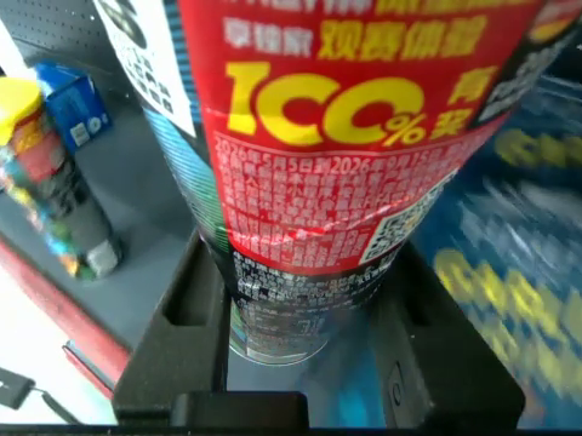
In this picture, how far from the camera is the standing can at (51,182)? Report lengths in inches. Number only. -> 12.8
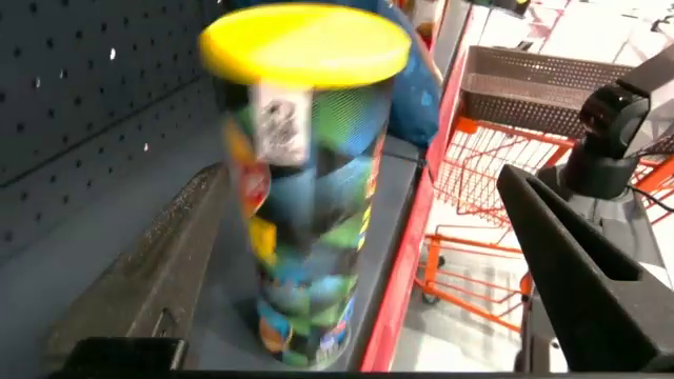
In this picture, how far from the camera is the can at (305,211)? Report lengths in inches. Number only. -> 5.4
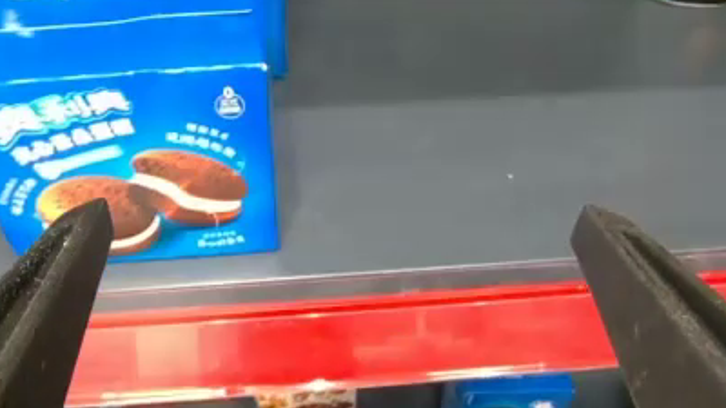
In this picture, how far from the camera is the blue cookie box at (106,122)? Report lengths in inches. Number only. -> 7.2
